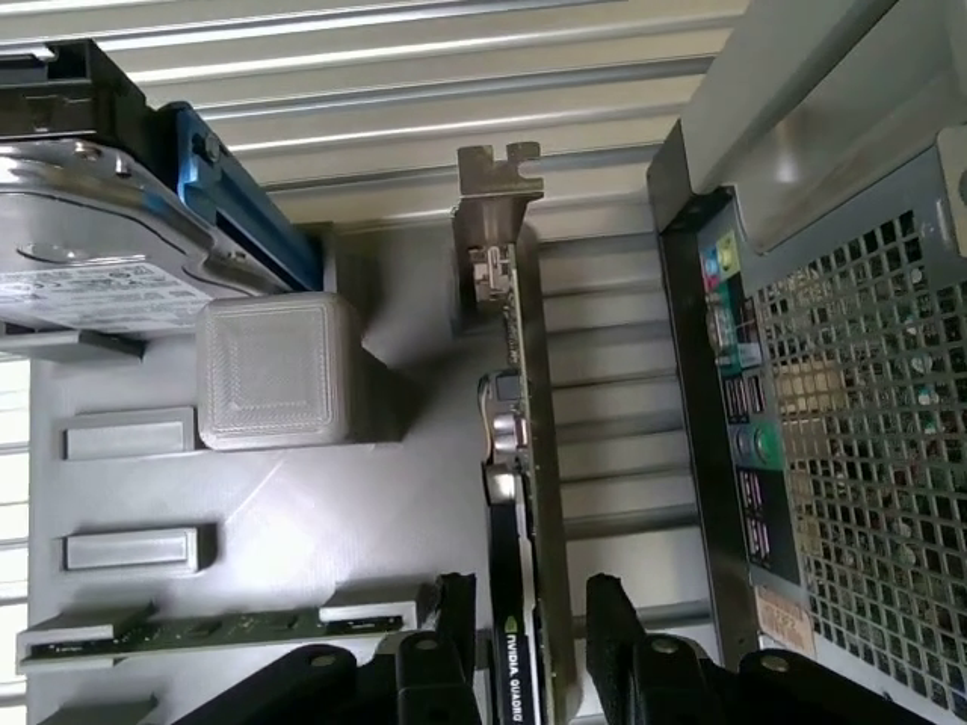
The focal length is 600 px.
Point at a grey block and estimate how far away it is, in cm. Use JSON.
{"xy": [280, 369], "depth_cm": 10.8}
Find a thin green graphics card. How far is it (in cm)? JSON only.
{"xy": [522, 500], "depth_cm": 17.0}
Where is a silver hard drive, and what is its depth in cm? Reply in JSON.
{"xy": [91, 257], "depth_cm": 14.8}
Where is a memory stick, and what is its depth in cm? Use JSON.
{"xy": [212, 633], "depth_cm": 22.1}
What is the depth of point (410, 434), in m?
0.249
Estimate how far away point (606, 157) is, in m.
0.268
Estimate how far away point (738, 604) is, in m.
0.227
